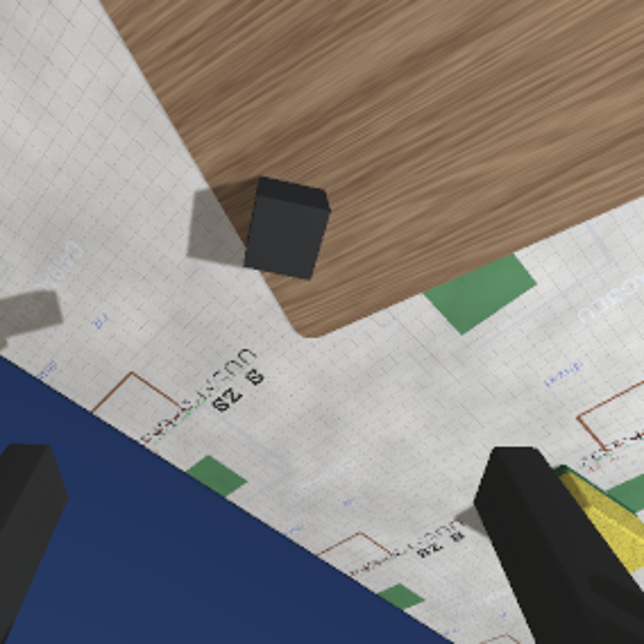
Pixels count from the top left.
- point (153,82) L/R of the fingertips: Left.
- the block at (286,227) side-to-side offset from the jaws: Right: 0.8 centimeters.
